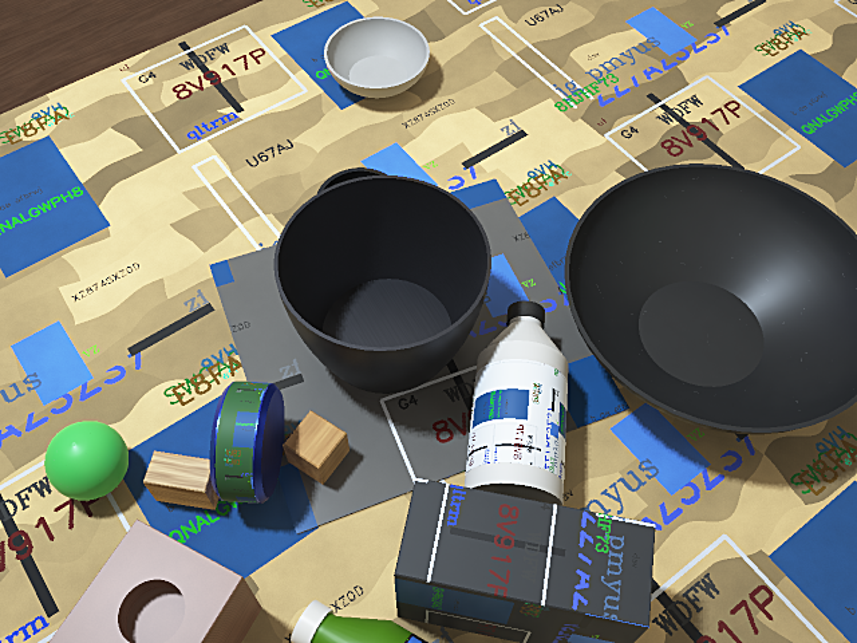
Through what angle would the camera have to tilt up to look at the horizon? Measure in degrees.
About 58 degrees.
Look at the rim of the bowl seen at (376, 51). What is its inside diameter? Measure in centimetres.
About 10 cm.
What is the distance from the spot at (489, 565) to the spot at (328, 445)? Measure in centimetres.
About 17 cm.
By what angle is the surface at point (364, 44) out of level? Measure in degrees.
About 47 degrees.
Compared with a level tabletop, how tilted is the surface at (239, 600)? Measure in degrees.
About 90 degrees.
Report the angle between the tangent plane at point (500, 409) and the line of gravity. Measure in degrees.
About 63 degrees.
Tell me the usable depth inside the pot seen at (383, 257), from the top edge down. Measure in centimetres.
About 10 cm.
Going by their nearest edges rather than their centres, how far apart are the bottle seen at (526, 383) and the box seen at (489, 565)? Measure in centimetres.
About 2 cm.
